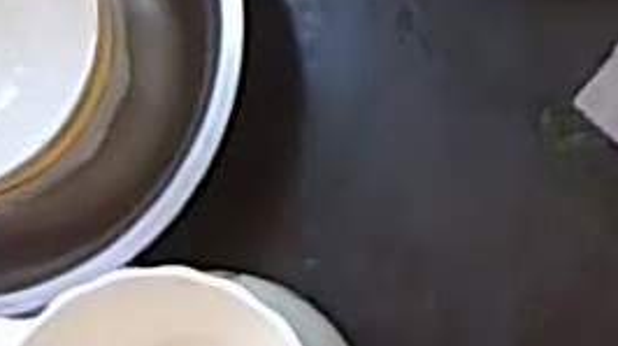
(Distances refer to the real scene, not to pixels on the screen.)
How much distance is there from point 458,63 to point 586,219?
0.303 feet

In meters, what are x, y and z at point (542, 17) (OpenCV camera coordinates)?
(0.106, -0.071, 0.653)

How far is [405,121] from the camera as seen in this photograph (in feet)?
2.179

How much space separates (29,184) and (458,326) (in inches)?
7.72

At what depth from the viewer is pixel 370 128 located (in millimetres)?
666

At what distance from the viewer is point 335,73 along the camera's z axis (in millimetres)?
670

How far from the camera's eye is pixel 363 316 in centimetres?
65.1

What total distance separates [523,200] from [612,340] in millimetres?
74

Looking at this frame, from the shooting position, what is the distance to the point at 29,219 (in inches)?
25.97

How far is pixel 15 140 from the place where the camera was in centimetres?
61.5

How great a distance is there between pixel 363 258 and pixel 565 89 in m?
0.119

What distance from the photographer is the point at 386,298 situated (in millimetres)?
652

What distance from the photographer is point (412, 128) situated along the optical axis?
663 mm

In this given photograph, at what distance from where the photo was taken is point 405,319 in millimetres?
651

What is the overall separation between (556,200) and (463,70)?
0.074m

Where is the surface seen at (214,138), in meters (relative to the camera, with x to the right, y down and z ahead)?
(-0.038, -0.014, 0.598)

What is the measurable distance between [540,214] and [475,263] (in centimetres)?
3.7

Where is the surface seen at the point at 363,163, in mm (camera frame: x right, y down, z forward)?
(25, -4, 663)
